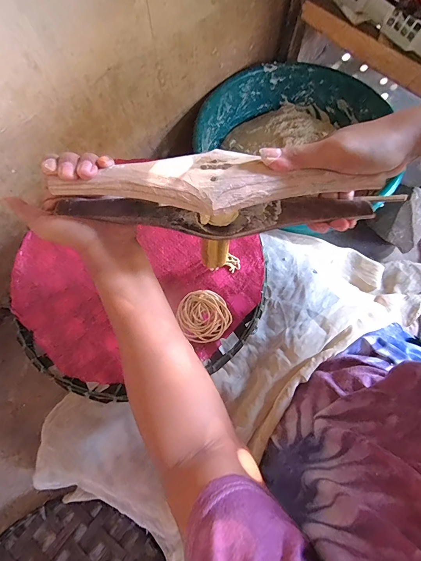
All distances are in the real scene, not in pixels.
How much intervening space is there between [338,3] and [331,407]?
0.718m

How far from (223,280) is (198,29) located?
1.559 feet

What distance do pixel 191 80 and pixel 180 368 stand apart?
585 millimetres

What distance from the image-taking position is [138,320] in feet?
0.962

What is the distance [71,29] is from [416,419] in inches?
23.95

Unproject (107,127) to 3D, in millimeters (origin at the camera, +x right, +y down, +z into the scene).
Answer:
(-185, -277, 553)

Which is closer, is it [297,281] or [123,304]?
[123,304]

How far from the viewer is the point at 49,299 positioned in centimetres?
41.8

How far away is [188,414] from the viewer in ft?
0.902

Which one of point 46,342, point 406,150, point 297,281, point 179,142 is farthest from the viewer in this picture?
point 179,142

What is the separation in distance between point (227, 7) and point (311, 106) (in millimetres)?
306

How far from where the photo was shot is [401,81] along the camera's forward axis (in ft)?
1.987

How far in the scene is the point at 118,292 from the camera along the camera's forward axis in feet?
0.974

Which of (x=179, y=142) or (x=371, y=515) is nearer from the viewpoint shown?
(x=371, y=515)

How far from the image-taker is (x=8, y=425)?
1.947 ft

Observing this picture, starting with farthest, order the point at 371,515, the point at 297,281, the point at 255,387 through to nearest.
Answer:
the point at 297,281 → the point at 255,387 → the point at 371,515

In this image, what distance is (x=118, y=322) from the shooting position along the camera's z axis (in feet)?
0.969

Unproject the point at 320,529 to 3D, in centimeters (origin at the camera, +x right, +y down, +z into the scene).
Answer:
(7.8, 17.8, 21.8)

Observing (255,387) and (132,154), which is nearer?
(255,387)

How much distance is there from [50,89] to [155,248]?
0.898 ft

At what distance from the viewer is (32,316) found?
0.407 meters

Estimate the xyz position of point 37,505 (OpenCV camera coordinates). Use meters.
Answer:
(-0.304, 0.396, 0.539)

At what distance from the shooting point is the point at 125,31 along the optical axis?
18.23 inches
